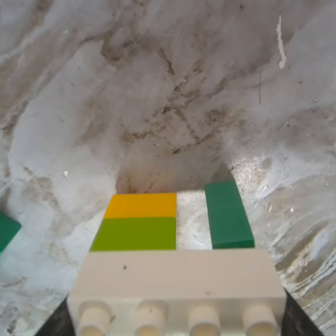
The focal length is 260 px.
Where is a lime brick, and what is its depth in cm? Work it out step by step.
Pixel: (136, 232)
Edges: (96, 234), (176, 233)
Apparent size = √((176 − 96)² + (234 − 233)²) = 80 px
Physical size ≈ 3.0 cm
Distance = focal length × physical size ÷ apparent size = 260 × 3.0 ÷ 80 = 9.8 cm
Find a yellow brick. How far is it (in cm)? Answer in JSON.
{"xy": [141, 204], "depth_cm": 11.6}
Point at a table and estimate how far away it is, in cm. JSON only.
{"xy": [173, 31], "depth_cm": 10.1}
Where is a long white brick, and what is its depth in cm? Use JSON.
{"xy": [173, 273], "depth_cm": 8.0}
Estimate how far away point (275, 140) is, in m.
0.119
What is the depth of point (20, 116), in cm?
11.6
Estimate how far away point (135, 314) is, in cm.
7.3
